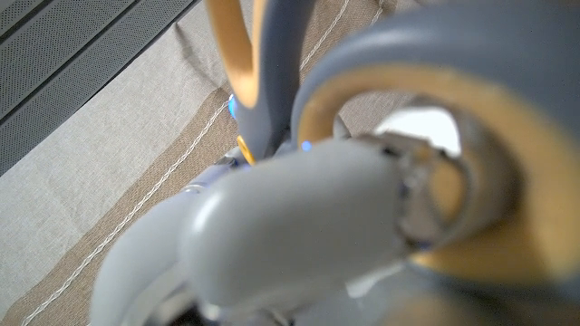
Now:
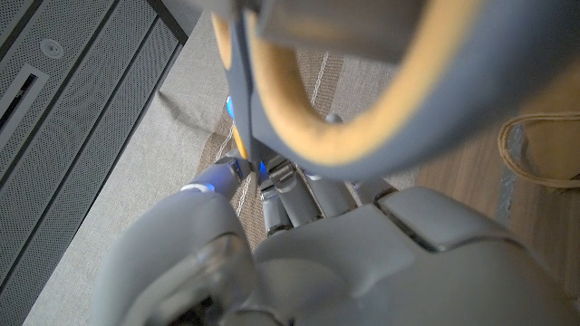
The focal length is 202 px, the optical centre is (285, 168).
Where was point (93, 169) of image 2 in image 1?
[85, 79]
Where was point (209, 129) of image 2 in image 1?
[216, 83]
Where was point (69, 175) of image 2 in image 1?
[57, 75]
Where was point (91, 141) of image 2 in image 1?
[91, 50]
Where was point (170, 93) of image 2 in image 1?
[188, 31]
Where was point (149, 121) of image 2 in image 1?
[157, 51]
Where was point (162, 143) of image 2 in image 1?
[164, 78]
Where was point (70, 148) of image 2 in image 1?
[66, 48]
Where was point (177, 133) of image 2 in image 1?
[182, 74]
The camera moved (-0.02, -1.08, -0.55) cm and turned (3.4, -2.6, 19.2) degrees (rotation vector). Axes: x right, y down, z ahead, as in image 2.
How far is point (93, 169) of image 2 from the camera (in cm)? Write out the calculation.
In image 1: (85, 79)
Lens distortion: small, but non-square pixels can throw off triangulation
Estimated depth ≈ 121.1 cm
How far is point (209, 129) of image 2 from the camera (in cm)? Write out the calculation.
In image 1: (216, 83)
Lens distortion: small, but non-square pixels can throw off triangulation
Estimated depth ≈ 61.2 cm
